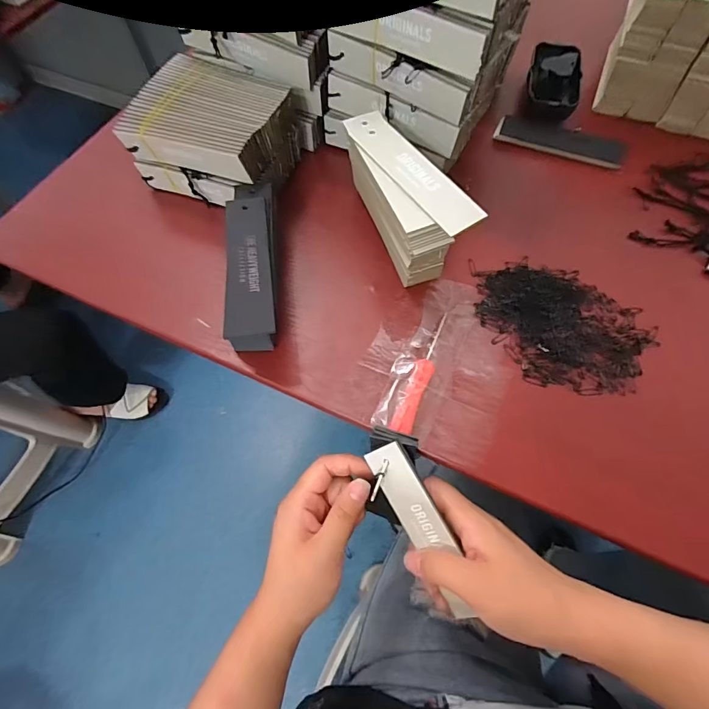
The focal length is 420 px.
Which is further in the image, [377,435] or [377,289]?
[377,289]

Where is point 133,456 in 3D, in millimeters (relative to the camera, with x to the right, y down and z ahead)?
(-574, 265, 1089)

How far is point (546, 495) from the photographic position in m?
0.279

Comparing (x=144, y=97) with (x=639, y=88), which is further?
(x=639, y=88)

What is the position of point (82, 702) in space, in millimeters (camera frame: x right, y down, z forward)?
(-536, 686, 825)

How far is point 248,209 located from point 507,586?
0.319 metres

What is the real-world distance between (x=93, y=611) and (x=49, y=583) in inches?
5.13

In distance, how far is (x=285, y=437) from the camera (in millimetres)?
1131

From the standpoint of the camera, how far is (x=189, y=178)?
14.82 inches

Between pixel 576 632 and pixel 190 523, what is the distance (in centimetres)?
103.8

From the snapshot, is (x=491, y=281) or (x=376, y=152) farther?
(x=491, y=281)

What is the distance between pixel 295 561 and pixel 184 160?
33.2 centimetres

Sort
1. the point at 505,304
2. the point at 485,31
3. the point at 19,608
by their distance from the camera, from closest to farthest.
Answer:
1. the point at 485,31
2. the point at 505,304
3. the point at 19,608

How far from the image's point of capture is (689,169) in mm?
421

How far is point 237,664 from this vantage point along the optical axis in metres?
0.273

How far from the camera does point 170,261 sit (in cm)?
38.5

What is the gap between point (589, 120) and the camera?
0.455 m

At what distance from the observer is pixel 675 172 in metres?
0.415

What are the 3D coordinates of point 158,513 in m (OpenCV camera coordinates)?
(-0.503, 0.406, 1.071)

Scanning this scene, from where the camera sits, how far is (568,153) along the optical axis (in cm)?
43.1

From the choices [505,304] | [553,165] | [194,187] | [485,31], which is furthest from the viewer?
[553,165]

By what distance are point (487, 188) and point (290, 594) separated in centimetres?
38.7

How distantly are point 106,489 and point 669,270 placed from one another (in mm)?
1207
